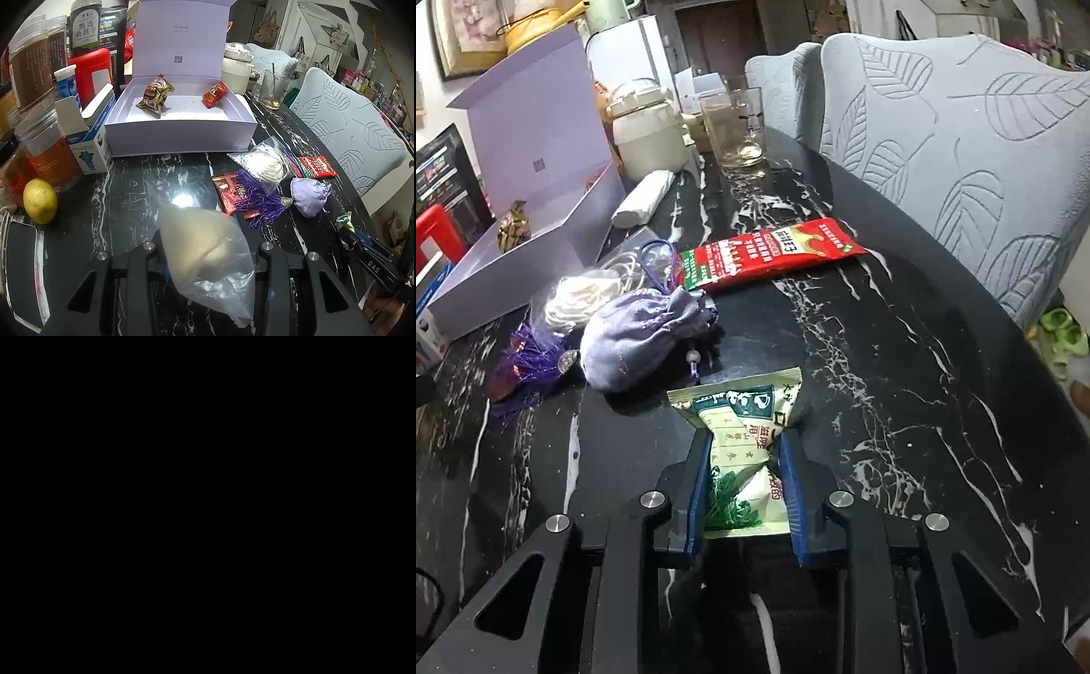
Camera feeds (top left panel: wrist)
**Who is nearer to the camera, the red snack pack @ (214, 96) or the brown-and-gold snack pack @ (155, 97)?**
the brown-and-gold snack pack

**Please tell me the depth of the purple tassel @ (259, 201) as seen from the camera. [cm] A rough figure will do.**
roughly 19 cm

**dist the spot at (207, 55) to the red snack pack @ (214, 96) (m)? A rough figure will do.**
roughly 0.12 m

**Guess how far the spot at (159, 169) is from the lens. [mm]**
roughly 211 mm

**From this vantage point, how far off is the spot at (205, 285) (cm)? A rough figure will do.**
roughly 6 cm

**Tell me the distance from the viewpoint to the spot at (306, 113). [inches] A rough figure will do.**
roughly 18 in

